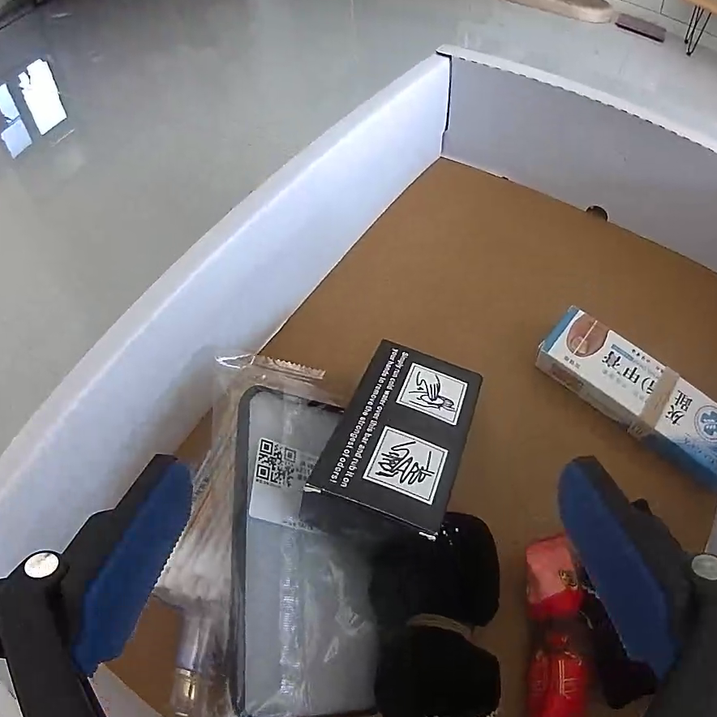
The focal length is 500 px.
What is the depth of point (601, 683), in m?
0.176
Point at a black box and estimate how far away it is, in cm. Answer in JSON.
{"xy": [412, 427], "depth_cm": 21.0}
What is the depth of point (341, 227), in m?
0.331
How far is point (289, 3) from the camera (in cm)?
210.0
